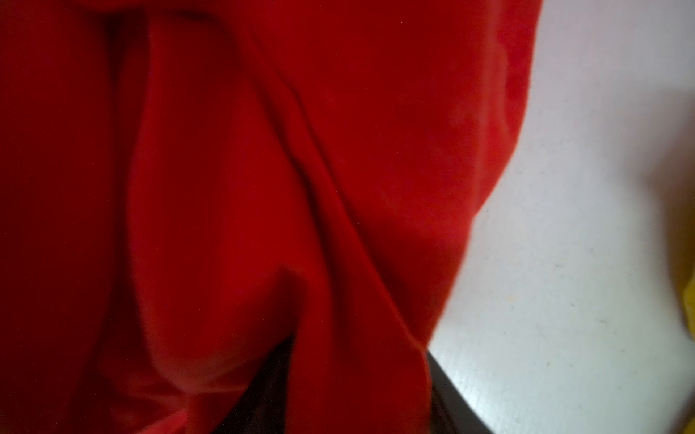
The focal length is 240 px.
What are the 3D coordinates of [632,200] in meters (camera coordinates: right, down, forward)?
(0.129, -0.006, 0.110)

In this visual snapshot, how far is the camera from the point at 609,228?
0.112m

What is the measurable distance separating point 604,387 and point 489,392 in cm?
5.5

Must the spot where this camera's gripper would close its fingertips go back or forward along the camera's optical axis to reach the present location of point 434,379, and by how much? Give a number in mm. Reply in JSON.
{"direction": "back", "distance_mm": 24}

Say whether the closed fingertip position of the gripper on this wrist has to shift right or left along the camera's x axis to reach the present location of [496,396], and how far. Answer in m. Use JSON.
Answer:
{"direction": "right", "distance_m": 0.073}

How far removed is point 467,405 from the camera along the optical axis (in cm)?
6.2

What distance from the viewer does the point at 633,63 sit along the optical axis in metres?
0.106

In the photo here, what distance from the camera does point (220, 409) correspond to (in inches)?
3.40

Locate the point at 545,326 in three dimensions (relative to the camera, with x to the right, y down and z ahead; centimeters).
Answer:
(9.3, 5.1, 11.6)

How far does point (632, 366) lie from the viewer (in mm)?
116

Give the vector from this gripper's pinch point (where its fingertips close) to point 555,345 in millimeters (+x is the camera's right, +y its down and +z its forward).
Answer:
(100, 9, 22)

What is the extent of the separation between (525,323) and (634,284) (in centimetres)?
5.3

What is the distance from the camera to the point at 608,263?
113mm

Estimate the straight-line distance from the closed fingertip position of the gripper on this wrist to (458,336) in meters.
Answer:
0.058

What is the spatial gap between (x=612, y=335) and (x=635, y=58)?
0.118 metres

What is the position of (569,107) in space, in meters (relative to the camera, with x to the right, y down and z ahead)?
(0.098, -0.044, 0.108)

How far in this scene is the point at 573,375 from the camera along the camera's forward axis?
117 millimetres

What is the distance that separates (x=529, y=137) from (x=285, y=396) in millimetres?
134

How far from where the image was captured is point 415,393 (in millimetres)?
69

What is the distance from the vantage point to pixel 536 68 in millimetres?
106
